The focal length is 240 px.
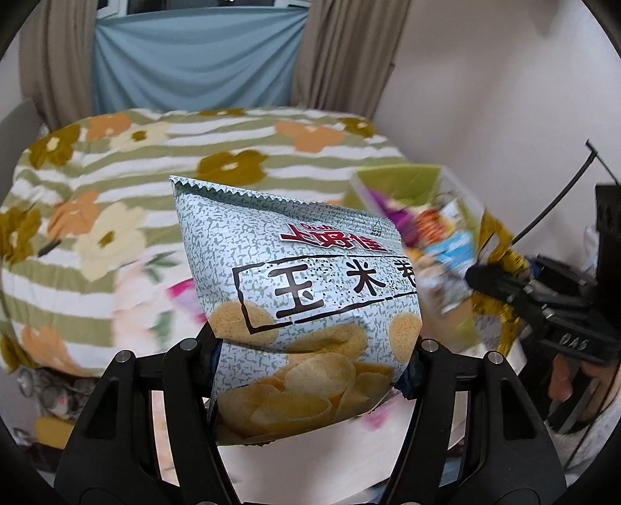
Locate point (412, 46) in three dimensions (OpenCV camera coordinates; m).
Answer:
(0.574, -1.076, 0.922)

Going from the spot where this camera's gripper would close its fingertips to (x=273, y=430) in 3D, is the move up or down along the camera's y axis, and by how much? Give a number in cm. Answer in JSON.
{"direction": "down", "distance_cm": 2.0}

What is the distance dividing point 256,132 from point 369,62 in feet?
2.970

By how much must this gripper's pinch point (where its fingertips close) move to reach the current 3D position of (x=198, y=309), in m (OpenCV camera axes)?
(-0.148, 0.060, 0.152)

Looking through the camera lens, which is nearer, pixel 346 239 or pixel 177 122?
pixel 346 239

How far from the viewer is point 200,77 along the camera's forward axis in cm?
104.6

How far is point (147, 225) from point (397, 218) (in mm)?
636

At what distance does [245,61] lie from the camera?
3.511ft

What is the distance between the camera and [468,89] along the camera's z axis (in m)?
0.740

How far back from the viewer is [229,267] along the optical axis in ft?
0.196

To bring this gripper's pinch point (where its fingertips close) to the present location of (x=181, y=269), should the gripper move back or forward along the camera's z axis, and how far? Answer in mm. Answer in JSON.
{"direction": "forward", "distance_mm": 201}

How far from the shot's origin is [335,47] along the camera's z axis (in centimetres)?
99.3

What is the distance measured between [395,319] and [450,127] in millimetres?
1189

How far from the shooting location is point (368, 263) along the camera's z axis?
7.9cm

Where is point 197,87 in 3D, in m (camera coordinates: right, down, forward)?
(-0.663, -0.882, 1.084)

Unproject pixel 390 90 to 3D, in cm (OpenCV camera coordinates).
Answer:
(48.9, -90.1, 120.4)

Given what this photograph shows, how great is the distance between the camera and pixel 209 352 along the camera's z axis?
63 mm

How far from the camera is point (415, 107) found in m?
1.072

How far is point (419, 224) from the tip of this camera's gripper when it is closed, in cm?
35.8

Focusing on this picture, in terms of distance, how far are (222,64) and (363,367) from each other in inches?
59.44

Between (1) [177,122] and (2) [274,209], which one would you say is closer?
(2) [274,209]

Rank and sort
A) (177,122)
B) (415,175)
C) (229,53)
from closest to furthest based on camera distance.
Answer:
(415,175)
(177,122)
(229,53)

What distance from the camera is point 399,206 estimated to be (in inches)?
13.83

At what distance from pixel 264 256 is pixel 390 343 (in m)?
0.045

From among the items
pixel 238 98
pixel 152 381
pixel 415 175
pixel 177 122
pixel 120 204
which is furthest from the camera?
pixel 238 98

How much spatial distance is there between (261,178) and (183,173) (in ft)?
0.907
